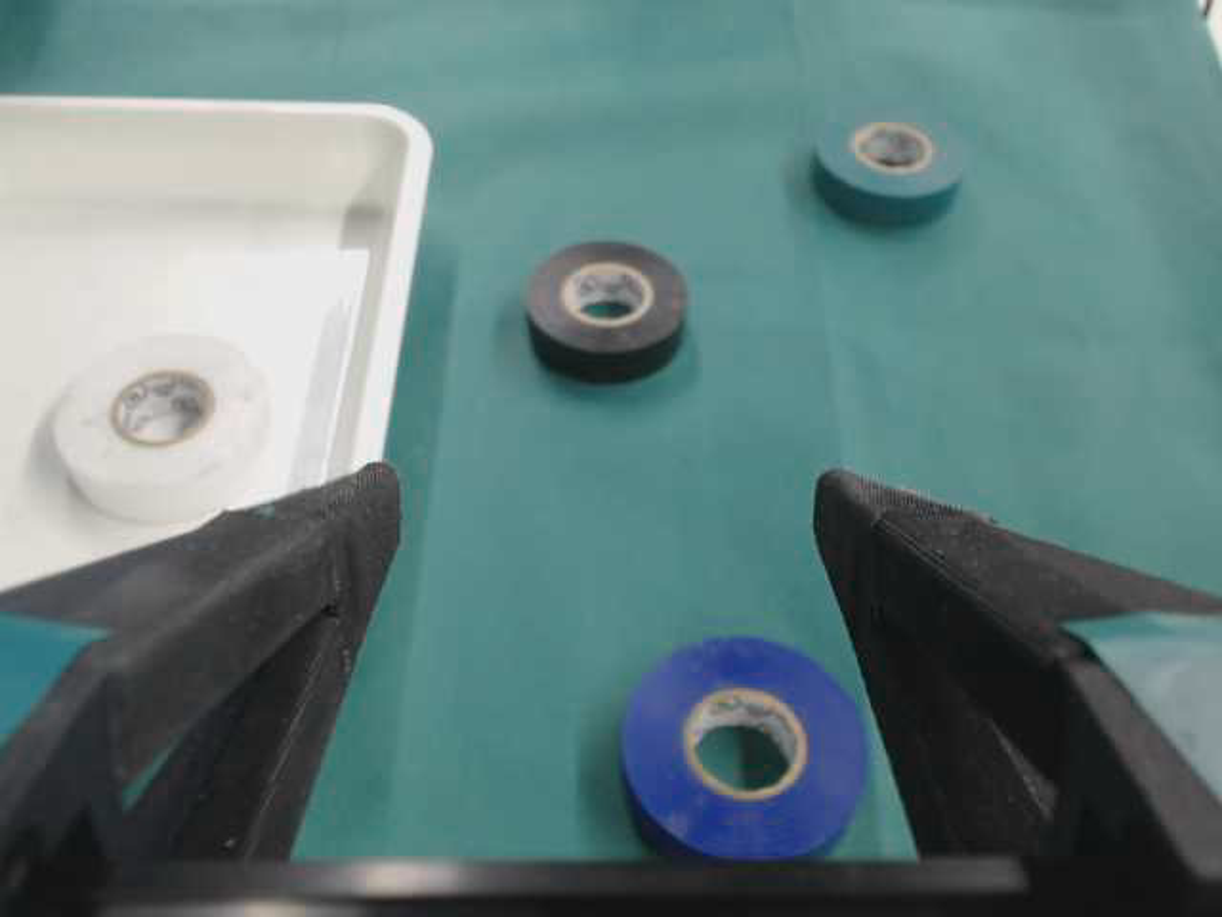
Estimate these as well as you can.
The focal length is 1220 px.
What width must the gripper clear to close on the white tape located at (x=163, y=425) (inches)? I'd put it at 3.0 inches.
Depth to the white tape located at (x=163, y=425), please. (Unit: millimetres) Close to 451 millimetres.
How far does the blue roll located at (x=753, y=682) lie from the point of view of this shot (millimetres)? 383 millimetres, roughly.
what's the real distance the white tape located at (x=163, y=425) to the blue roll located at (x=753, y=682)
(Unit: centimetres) approx 23.6 centimetres
